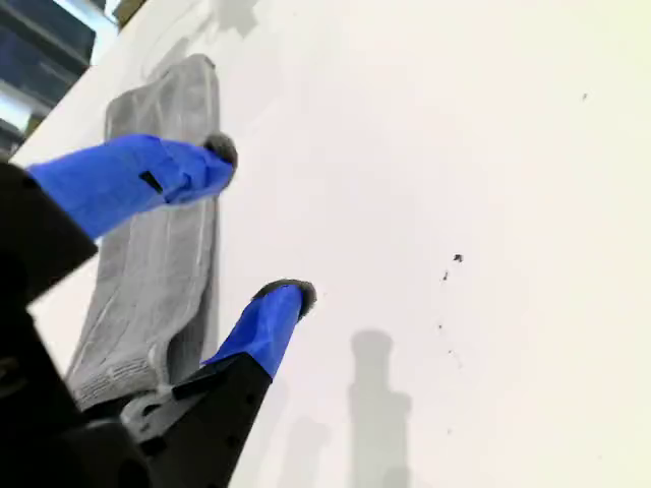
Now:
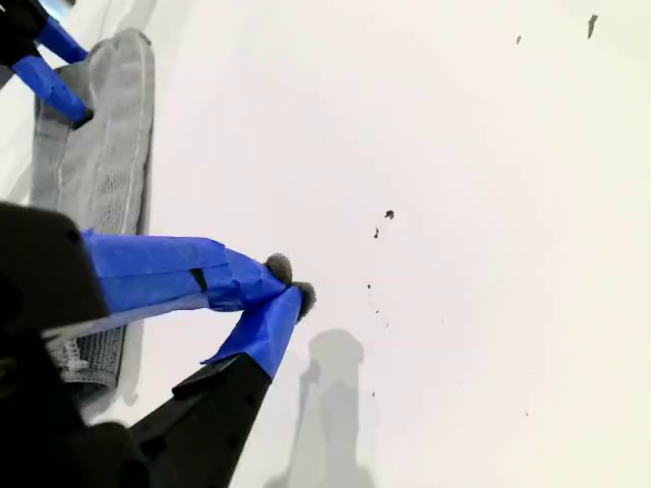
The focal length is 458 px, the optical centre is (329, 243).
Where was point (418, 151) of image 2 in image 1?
[485, 200]
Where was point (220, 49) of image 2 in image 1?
[284, 84]
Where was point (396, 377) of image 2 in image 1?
[469, 412]
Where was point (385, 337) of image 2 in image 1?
[457, 374]
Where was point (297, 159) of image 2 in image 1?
[365, 197]
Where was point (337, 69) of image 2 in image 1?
[402, 113]
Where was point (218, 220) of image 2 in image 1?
[289, 250]
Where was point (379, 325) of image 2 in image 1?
[451, 363]
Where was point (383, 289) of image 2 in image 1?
[454, 329]
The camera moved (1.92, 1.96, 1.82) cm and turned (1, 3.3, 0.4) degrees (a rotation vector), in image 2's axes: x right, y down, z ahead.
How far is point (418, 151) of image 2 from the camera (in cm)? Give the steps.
Same point in image 1: (485, 200)
Lens distortion: small
Without the rotation = (485, 200) rotated by (-1, -3.3, -0.4) degrees = (456, 208)
Shift in y = 208 - 151 = 57 px
Pixels from centre = 208 - 243 = -35 px
Depth = (focal length · move down - pixels from centre · move ahead) / shift = (458 · 1.96 - (-35) · 1.82) / 57 = (897.68 - (-63.7)) / 57 = 961.38 / 57 = 16.9 cm
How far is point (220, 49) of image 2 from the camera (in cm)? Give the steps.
Same point in image 1: (284, 84)
Lens distortion: small
Without the rotation = (284, 84) rotated by (-1, -3.3, -0.4) degrees = (256, 92)
Shift in y = 92 - 49 = 43 px
Pixels from centre = 92 - 243 = -151 px
Depth = (focal length · move down - pixels from centre · move ahead) / shift = (458 · 1.96 - (-151) · 1.82) / 43 = (897.68 - (-274.82)) / 43 = 1172.5 / 43 = 27.3 cm
